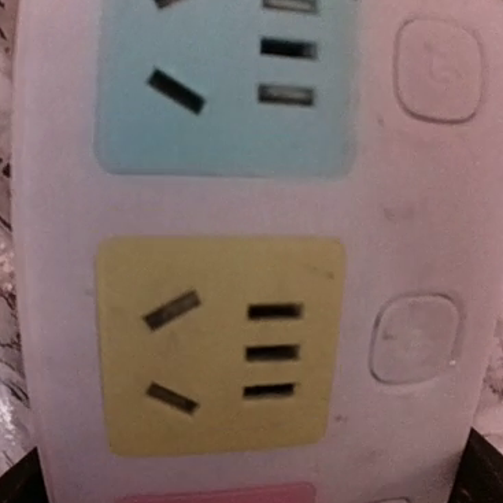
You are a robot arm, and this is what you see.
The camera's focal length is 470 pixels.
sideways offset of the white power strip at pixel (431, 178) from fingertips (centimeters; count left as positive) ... -2.9
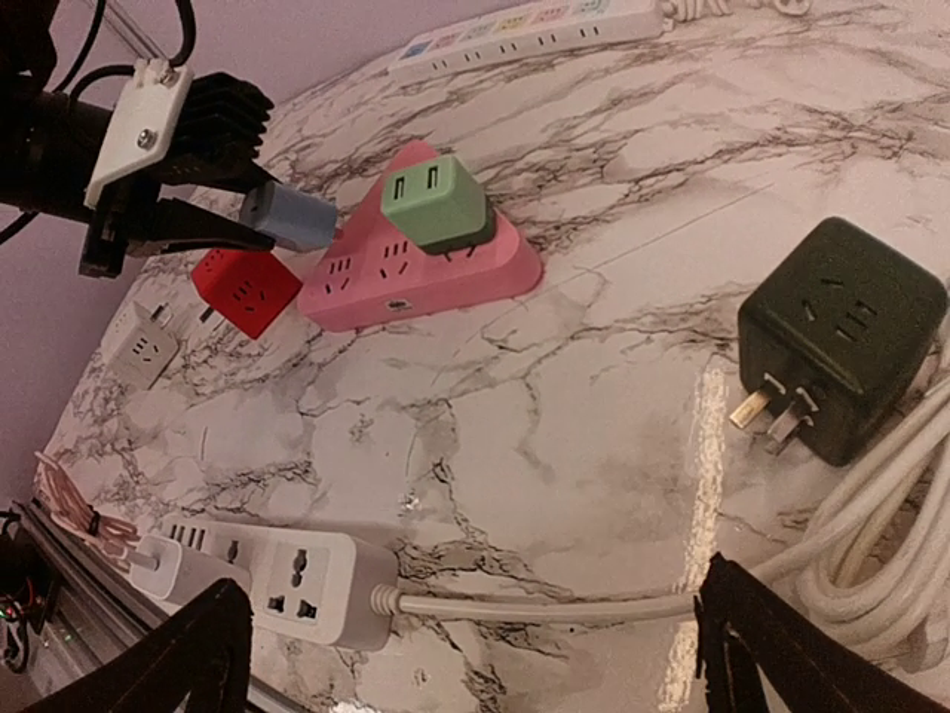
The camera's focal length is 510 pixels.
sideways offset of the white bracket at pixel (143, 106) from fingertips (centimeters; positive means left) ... +11.8
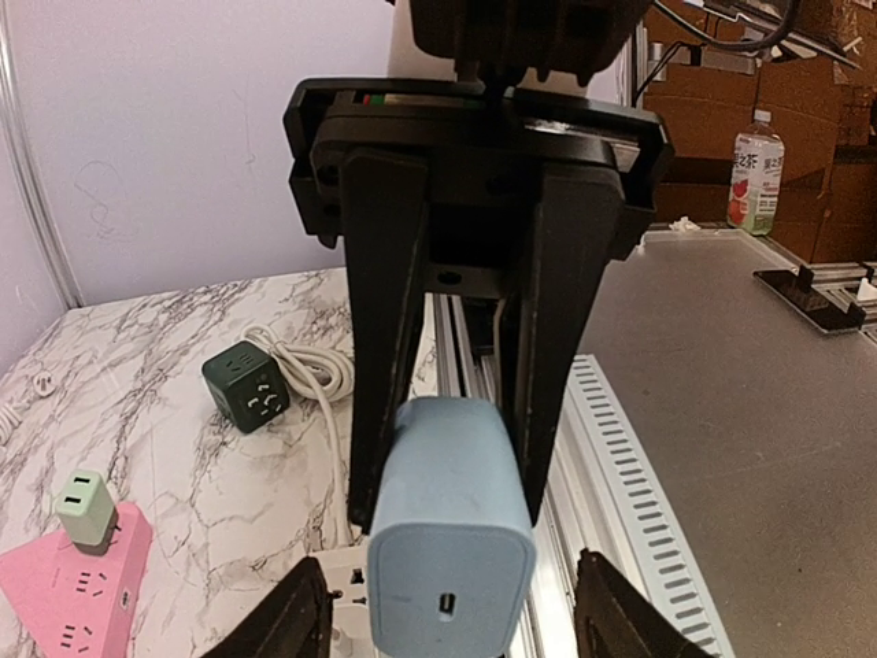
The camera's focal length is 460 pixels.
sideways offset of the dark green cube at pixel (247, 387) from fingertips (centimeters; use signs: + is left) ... +17.1
